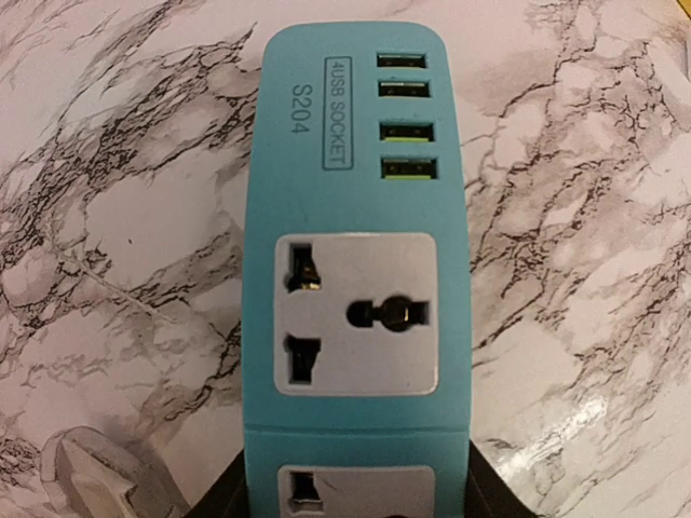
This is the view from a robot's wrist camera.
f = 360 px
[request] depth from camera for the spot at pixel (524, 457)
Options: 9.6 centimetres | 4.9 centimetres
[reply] 9.6 centimetres
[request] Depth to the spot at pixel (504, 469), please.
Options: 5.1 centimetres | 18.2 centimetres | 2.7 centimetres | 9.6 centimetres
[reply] 9.6 centimetres
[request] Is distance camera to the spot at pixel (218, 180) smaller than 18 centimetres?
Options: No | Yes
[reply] Yes
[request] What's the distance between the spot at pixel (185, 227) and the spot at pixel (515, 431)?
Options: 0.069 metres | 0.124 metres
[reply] 0.124 metres
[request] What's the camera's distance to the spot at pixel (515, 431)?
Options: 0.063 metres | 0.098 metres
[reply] 0.098 metres
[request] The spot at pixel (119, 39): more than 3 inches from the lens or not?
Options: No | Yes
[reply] Yes
